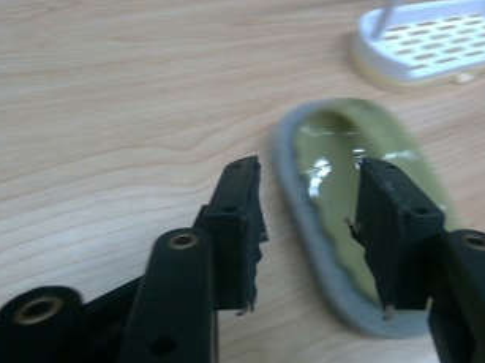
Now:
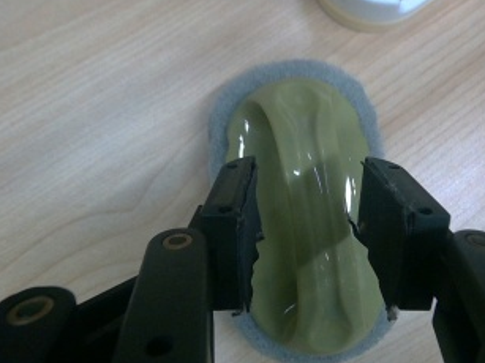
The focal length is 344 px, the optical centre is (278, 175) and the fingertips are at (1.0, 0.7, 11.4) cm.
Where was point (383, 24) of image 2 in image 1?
[397, 84]
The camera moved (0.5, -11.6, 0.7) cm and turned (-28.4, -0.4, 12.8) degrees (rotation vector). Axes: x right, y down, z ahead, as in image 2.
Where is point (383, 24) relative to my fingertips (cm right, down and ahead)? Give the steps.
Match in image 1: (397, 84)
Lens distortion: small
With the camera's turn undone = (397, 84) rotated by (28.4, 0.4, -12.8) degrees = (387, -186)
Shift in y = -186 − 24 = -210 px
Pixels from centre = -186 − 175 = -361 px
Depth = (focal length × move down − pixels from centre × move ahead) ÷ shift = (344 × (-11.6) − (-361) × 0.7) ÷ (-210) = (-3990.4 − (-252.7)) ÷ (-210) = -3737.7 ÷ (-210) = 17.8 cm
Right of the camera = (x − centre x) × depth ÷ focal length = (383 − 278) × 17.8 ÷ 344 = 5.4 cm
Down from the camera = (y − centre y) × depth ÷ focal length = (24 − 175) × 17.8 ÷ 344 = -7.8 cm
From the fingertips = (right, down, depth) − fingertips = (5.4, -7.8, 17.8) − (1.0, 0.7, 11.4) = (4.4, -8.5, 6.4) cm
Is that point where the fingertips would close? no
